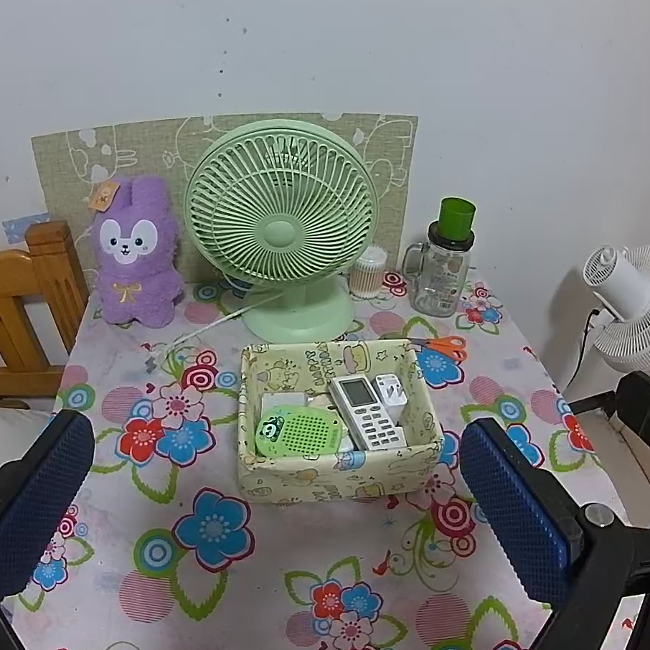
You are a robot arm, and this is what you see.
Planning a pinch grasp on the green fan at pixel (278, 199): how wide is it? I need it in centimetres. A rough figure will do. Approximately 21 cm
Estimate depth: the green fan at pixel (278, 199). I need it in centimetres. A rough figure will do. Approximately 45 cm
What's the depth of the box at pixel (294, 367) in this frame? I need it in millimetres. Approximately 512 mm
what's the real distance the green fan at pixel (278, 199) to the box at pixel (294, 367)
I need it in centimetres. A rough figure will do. Approximately 20 cm
